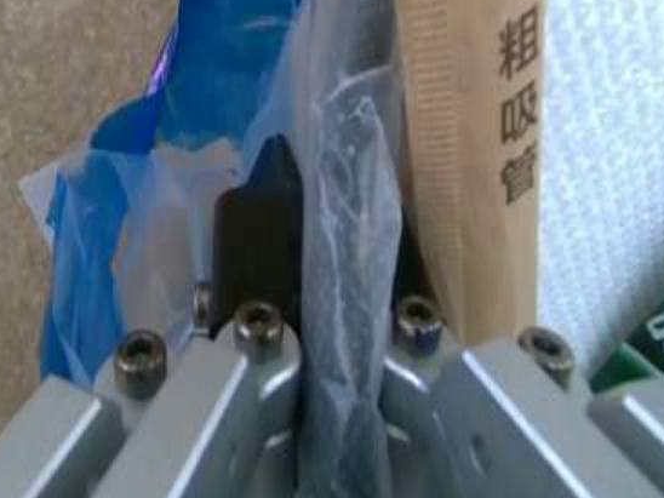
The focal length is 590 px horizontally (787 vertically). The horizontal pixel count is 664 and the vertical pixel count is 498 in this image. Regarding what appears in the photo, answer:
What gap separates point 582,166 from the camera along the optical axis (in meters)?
0.133

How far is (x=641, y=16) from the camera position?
12.3 cm

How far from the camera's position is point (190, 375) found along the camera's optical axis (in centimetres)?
8.5

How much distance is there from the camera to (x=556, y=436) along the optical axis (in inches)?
3.16

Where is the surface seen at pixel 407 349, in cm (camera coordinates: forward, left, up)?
(10.4, -1.2, -1.3)

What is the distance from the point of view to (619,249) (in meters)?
0.151

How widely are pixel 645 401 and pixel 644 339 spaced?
8.6cm

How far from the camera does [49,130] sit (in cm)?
34.8

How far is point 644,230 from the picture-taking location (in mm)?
153

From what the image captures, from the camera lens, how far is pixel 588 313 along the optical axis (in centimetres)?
15.7

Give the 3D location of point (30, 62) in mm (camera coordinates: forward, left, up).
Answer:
(355, 196, 91)

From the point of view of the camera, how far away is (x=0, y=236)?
32.4cm

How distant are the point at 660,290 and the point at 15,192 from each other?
32.2 cm

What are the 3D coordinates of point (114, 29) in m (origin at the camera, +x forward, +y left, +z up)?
(0.382, 0.149, 0.113)
